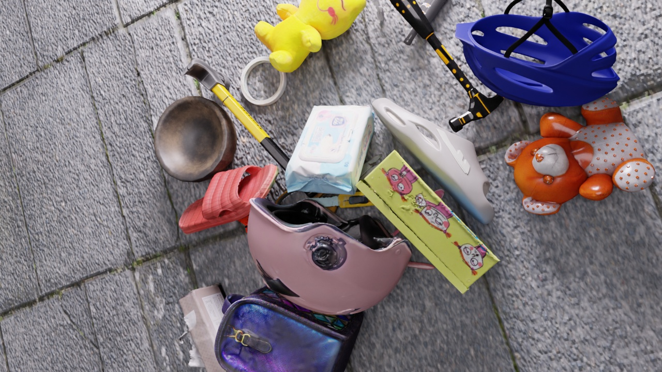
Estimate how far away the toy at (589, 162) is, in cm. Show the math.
Edge pixels: (513, 178), (639, 143)
Actual span across the line of sight ≈ 19.0 cm
Span in the image = √((639 − 513)² + (178 − 143)²) = 131 px
Focal length ≈ 470 px
Depth = focal length × actual span ÷ span in the image = 470 × 19.0 ÷ 131 = 68.2 cm
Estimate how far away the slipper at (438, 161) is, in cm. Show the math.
Edge pixels: (377, 99), (493, 219)
Actual span across the line of sight ≈ 26.4 cm
Span in the image = √((493 − 377)² + (219 − 99)²) = 167 px
Depth = focal length × actual span ÷ span in the image = 470 × 26.4 ÷ 167 = 74.3 cm
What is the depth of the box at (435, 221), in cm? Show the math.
Edge pixels: (374, 167), (479, 278)
Actual span across the line of sight ≈ 23.4 cm
Span in the image = √((479 − 374)² + (278 − 167)²) = 153 px
Depth = focal length × actual span ÷ span in the image = 470 × 23.4 ÷ 153 = 71.9 cm
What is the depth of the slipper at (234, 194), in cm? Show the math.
Edge pixels: (179, 227), (276, 166)
Actual span across the line of sight ≈ 20.5 cm
Span in the image = √((276 − 179)² + (227 − 166)²) = 115 px
Depth = focal length × actual span ÷ span in the image = 470 × 20.5 ÷ 115 = 83.8 cm
